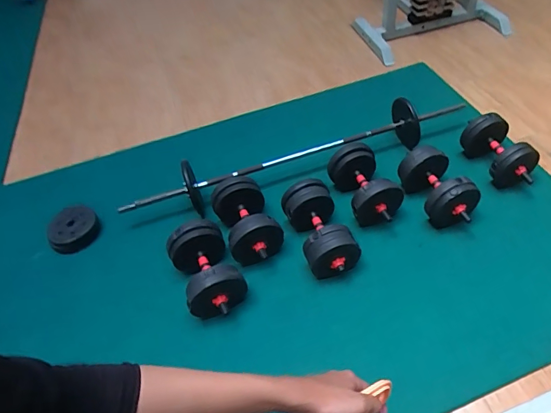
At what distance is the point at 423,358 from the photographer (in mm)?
1370

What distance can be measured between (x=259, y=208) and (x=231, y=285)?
33.6cm

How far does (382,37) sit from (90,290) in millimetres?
1741

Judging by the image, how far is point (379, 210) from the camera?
141.6 centimetres

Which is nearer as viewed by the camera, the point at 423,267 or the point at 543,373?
the point at 543,373

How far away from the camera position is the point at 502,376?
1223 mm

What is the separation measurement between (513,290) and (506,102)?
868 millimetres

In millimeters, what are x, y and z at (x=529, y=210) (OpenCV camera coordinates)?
(932, 13, 1437)

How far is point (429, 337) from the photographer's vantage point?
138.5 cm

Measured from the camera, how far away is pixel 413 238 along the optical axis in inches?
57.67

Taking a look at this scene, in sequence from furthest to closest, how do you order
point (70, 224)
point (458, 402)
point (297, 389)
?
point (70, 224)
point (458, 402)
point (297, 389)

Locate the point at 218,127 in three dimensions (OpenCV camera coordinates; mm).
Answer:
(-271, -378, 1987)

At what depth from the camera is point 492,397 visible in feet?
3.649

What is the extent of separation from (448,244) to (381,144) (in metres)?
0.508

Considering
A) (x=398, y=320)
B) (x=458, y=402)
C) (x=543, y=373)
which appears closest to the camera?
(x=543, y=373)

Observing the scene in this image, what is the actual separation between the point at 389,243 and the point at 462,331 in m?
0.386

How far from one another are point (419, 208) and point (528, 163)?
0.412 m

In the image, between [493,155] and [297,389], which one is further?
[493,155]

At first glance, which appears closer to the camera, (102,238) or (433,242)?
(433,242)

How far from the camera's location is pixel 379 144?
5.551 ft

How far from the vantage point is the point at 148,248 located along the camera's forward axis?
1579 mm

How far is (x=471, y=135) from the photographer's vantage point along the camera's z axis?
150.6cm

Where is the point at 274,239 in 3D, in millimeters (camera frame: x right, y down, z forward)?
(-1, 113, 1389)
